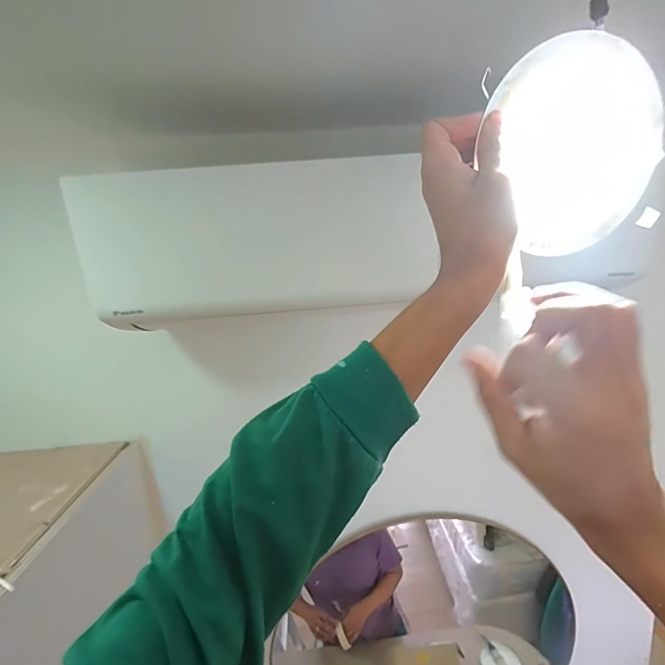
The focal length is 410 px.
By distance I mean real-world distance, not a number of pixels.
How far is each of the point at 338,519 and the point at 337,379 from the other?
3.78 inches

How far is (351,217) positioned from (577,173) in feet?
1.726

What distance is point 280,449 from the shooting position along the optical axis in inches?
10.36

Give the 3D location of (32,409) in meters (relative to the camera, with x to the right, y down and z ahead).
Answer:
(-0.637, 0.164, 0.886)

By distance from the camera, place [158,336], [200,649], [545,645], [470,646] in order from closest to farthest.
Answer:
[200,649]
[158,336]
[470,646]
[545,645]

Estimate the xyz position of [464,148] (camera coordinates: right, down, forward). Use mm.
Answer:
(104, -145, 314)

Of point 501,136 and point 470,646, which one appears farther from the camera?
point 470,646

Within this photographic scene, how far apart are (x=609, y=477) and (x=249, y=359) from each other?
1060mm

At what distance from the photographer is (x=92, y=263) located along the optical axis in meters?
0.677

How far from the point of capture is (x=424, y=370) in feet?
0.965

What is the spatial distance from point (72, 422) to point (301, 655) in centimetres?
160.9

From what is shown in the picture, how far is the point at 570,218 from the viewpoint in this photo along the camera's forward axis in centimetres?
34.4

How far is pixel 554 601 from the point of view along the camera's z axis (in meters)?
2.049

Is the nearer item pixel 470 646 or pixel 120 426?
pixel 120 426

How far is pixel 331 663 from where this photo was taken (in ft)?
5.803

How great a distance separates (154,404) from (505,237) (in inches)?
40.68

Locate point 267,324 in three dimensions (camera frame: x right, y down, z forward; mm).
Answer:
(-188, -25, 1193)

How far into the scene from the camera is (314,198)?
760mm

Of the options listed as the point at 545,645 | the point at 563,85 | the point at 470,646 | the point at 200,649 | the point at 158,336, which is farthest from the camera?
the point at 545,645

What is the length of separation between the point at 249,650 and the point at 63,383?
819mm

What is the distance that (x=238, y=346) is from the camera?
115.5cm

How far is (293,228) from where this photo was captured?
78.5cm

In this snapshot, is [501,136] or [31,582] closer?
[501,136]
